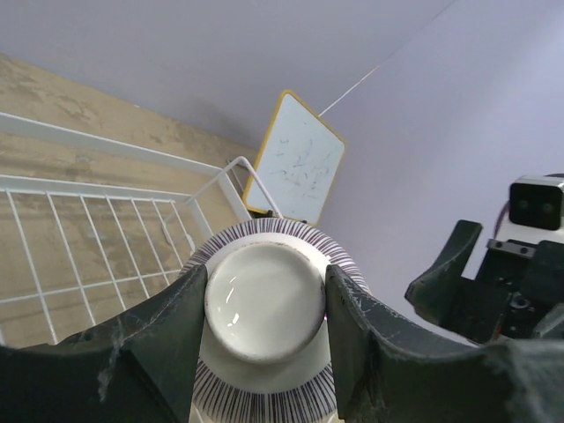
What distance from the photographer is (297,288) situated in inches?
5.74

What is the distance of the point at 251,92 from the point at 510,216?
51.6 cm

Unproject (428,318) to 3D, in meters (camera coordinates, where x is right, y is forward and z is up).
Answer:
(0.115, 0.275, -0.084)

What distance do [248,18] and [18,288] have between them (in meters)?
0.47

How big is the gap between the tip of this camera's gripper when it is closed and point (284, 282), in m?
0.008

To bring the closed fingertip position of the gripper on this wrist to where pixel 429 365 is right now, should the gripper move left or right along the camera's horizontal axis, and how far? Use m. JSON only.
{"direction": "right", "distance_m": 0.028}

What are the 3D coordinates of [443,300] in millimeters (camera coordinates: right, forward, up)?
(131, 284, -71)

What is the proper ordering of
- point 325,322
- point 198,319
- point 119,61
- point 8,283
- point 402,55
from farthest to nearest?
point 402,55 → point 119,61 → point 8,283 → point 325,322 → point 198,319

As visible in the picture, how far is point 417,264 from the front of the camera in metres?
0.77

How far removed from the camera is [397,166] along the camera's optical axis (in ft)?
2.64

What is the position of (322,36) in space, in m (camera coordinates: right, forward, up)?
(0.069, 0.647, 0.338)

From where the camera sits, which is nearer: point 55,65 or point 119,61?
point 55,65

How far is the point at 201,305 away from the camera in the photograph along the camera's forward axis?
0.13 meters

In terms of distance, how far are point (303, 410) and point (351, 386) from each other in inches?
2.50

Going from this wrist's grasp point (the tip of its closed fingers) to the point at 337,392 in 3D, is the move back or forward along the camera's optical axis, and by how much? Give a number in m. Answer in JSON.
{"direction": "back", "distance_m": 0.033}

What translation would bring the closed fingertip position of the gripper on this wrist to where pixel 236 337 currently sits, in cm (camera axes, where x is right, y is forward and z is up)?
(-1.2, -1.0, -2.5)

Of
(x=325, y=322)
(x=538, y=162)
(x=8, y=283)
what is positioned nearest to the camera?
(x=325, y=322)

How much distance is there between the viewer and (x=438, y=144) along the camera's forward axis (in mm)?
766

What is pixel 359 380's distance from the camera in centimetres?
8.5

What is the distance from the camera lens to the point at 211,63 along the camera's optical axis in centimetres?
55.9

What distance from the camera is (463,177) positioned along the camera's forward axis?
73.9 centimetres

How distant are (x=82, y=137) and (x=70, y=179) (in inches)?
5.40

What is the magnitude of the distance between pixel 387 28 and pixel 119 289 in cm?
73.1

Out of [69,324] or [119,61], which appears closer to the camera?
[69,324]

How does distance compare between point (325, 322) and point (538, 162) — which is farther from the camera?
point (538, 162)

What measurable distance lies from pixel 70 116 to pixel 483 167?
74.8 cm

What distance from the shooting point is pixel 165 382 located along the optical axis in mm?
91
